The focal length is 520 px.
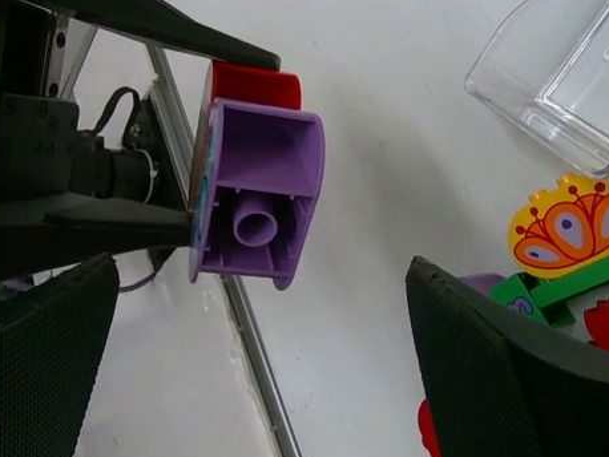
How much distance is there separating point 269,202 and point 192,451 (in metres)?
0.490

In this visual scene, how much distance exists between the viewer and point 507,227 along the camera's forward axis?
1.003 feet

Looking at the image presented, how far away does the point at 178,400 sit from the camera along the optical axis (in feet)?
1.922

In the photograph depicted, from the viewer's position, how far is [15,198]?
0.186 meters

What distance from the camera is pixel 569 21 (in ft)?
0.910

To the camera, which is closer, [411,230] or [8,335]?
[8,335]

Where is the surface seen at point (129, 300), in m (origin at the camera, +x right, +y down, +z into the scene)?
(-0.231, 0.095, 0.683)

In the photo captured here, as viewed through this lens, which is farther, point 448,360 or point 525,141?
point 525,141

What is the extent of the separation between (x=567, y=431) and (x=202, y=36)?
0.154 m

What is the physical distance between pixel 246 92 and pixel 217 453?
448mm

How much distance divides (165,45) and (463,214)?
0.217 meters

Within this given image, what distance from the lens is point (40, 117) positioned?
0.623 ft

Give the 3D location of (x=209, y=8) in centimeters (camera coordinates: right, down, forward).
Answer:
(-10.1, -23.3, 53.8)

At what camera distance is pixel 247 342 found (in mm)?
495

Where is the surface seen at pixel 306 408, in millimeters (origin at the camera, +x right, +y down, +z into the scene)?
(1, 148, 435)

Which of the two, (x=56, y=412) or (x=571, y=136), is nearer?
(x=56, y=412)

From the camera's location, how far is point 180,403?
58.3cm

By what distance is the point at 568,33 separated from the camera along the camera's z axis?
27.8 centimetres

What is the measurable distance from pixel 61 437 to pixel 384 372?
0.288m

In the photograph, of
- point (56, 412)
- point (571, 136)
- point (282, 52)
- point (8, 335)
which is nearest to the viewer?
point (8, 335)

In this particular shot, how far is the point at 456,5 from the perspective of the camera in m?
0.325

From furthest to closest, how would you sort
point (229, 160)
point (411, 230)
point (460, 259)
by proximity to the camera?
point (411, 230) → point (460, 259) → point (229, 160)

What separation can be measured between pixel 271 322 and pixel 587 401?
1.352ft
